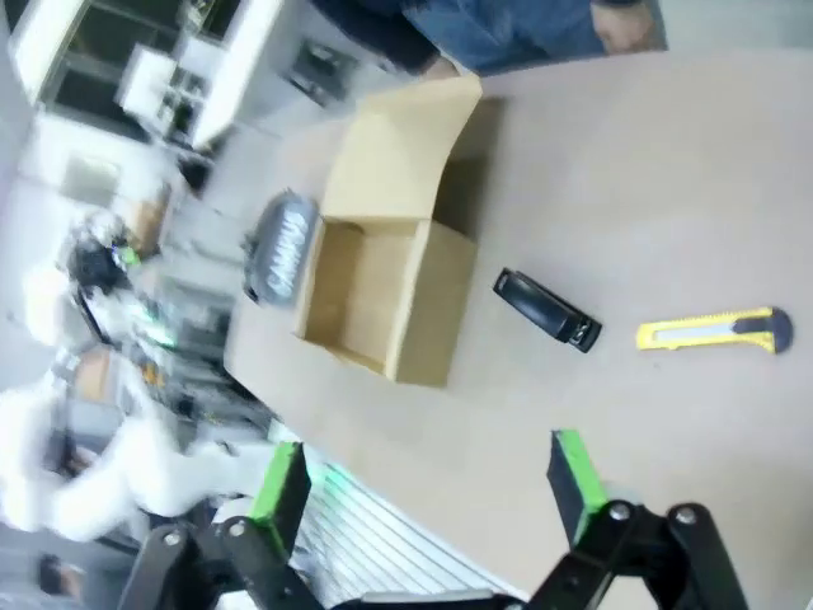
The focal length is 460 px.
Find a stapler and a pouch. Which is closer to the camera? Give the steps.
Stapler: at (545, 310), depth ≈ 40.9 cm
Pouch: at (282, 248), depth ≈ 85.5 cm
Comparison: 40.9 < 85.5
Closer to the camera: stapler
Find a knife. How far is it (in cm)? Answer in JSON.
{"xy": [712, 332], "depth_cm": 32.7}
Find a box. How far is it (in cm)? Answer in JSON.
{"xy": [381, 286], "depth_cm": 67.2}
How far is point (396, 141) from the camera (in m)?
0.573
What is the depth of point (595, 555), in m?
0.081
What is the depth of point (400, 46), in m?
0.680
